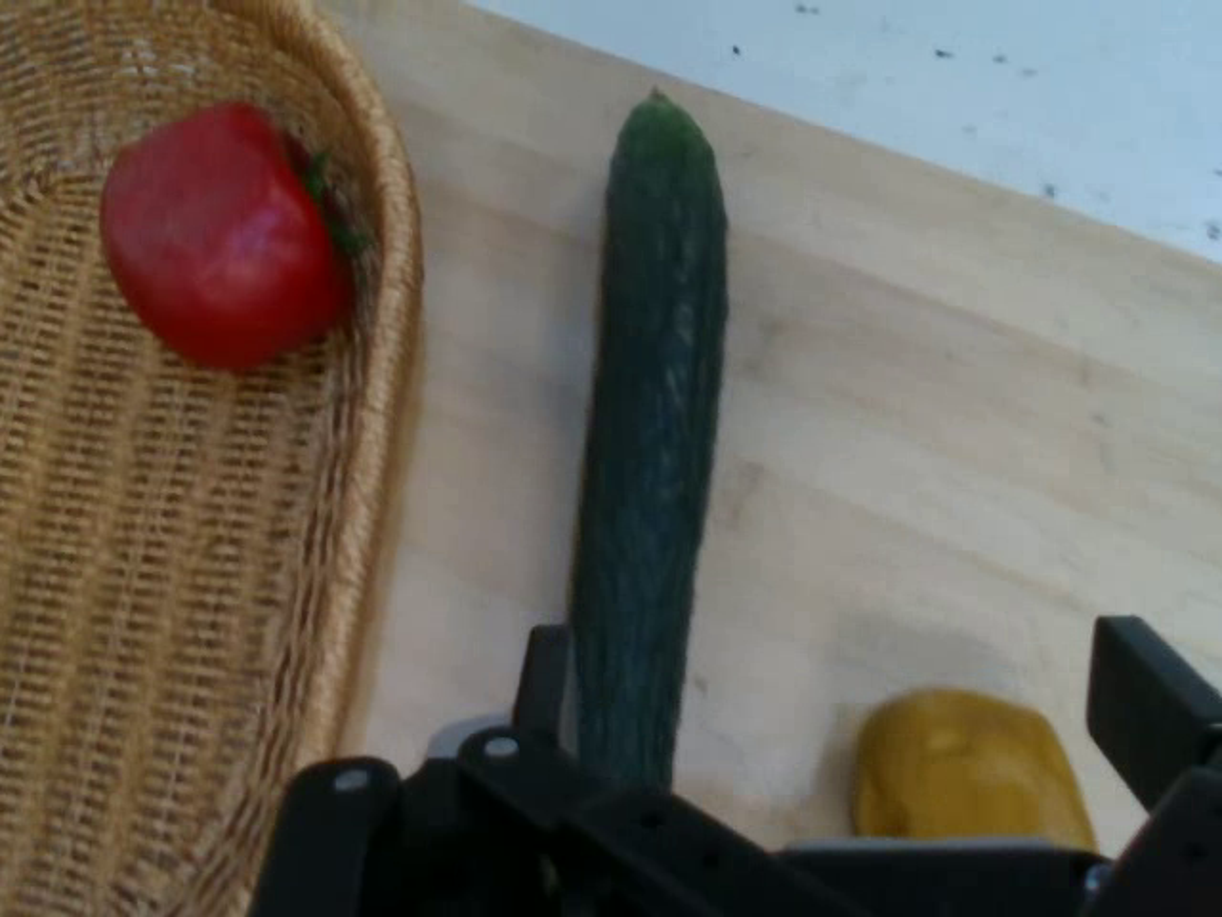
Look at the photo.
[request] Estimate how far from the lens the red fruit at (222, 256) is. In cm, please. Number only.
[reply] 32.8
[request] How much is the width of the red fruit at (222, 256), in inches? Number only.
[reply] 2.3
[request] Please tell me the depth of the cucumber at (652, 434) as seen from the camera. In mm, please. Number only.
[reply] 315
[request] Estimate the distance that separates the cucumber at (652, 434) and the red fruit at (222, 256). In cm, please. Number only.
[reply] 13.1
